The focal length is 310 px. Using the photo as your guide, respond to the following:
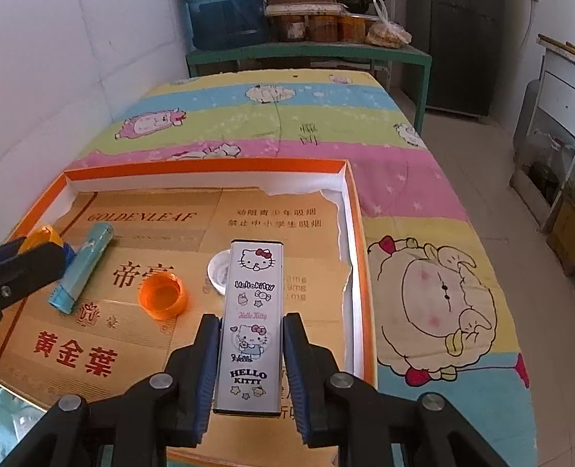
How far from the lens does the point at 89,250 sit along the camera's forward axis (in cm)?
20.0

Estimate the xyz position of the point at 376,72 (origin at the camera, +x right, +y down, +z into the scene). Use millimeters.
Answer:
(646, -1118, 1852)

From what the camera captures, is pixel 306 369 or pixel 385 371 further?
pixel 385 371

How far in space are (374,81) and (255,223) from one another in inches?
19.40

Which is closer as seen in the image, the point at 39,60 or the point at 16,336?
the point at 16,336

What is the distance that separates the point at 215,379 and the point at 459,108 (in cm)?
227.3

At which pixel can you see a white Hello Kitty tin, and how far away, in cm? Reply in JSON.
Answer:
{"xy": [252, 324], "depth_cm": 11.8}

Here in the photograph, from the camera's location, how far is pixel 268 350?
112mm

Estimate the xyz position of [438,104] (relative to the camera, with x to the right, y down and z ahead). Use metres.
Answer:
(1.053, -0.878, 1.762)

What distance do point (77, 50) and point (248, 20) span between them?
655mm

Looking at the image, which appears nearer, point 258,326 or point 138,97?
point 258,326

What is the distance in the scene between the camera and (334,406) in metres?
0.074

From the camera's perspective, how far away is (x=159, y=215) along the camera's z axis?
253 mm

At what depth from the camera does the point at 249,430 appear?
133mm

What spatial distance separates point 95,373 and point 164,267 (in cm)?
9.1

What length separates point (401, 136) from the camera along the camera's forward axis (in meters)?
0.369

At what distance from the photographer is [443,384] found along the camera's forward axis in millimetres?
148

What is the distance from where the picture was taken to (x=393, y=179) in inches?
11.63

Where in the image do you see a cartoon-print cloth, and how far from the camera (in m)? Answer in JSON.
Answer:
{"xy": [306, 116], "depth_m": 0.410}
